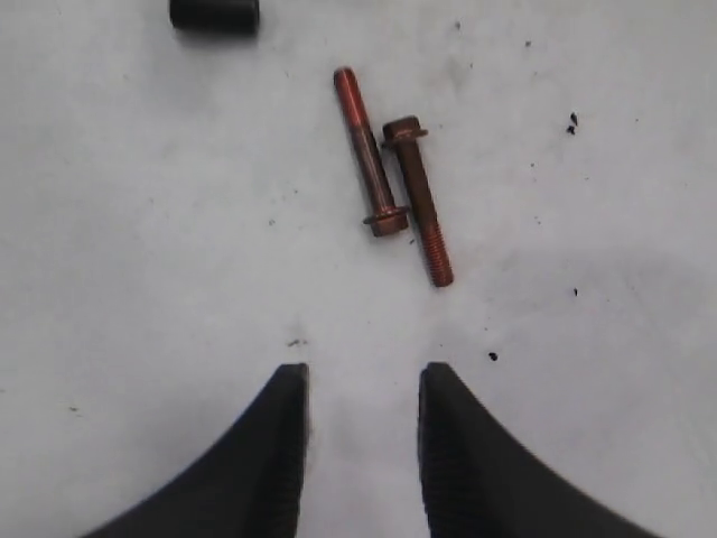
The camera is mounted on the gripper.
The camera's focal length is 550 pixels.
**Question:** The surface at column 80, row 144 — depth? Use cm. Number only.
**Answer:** 21.5

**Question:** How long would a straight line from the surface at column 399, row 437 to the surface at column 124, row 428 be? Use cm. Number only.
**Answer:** 11.3

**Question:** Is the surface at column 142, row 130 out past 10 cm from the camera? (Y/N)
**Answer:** Y

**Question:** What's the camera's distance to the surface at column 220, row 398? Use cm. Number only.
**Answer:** 22.6

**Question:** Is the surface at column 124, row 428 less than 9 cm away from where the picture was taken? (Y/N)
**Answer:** N

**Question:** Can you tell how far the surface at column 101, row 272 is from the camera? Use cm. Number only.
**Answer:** 21.8

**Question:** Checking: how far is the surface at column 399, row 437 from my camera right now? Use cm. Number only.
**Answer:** 23.7

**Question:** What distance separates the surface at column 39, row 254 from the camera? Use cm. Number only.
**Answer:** 21.5

